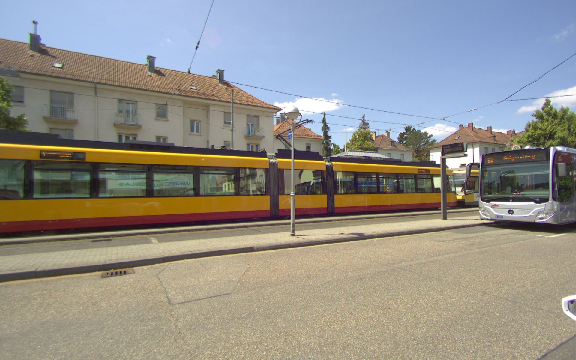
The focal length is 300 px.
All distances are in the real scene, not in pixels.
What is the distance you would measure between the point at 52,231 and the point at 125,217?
7.02ft

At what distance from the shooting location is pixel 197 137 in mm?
29722

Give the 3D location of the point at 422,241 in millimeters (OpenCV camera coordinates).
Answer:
(3548, 1536, 7897)

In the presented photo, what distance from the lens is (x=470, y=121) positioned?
61709mm

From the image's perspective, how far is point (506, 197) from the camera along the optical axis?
36.2 ft

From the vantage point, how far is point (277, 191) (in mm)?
14579

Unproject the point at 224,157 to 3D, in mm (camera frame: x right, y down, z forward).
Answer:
(-2922, -1044, 13060)

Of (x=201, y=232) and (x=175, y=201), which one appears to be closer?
(x=201, y=232)

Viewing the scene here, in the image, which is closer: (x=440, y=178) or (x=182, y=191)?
(x=182, y=191)

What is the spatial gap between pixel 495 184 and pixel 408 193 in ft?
20.8

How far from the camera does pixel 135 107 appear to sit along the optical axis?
26.4 metres

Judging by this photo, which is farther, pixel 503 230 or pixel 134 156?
pixel 134 156

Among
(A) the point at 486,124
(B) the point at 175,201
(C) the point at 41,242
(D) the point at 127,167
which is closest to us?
(C) the point at 41,242

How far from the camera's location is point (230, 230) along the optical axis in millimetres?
10167

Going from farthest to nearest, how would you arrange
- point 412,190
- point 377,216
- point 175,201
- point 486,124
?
point 486,124, point 412,190, point 377,216, point 175,201

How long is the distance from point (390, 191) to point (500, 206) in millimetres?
7329

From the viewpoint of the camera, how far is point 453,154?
1319 cm

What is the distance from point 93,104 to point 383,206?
24411mm

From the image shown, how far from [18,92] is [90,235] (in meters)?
21.1

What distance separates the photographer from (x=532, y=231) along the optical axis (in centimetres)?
989

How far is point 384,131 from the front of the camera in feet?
255

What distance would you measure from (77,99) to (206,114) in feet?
35.1

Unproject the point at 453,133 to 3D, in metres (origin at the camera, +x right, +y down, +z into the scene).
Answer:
(34.24, -9.75, 61.79)
